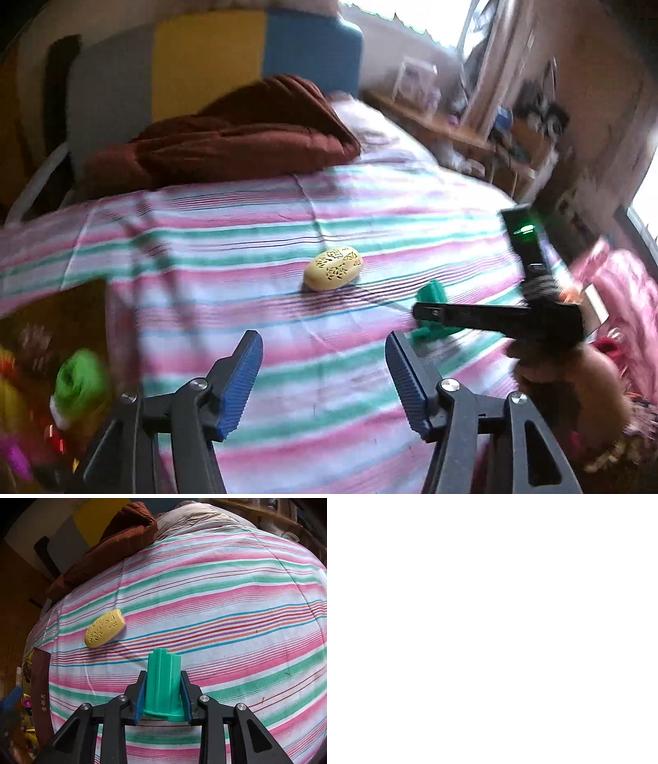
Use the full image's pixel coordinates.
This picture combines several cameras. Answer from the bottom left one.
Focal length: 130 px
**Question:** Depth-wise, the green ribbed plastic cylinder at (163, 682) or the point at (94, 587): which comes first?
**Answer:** The green ribbed plastic cylinder at (163, 682).

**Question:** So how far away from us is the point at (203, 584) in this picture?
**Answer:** Approx. 15.7cm.

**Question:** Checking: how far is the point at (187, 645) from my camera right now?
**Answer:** Approx. 13.7cm.

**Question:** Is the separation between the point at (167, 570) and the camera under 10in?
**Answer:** Yes.

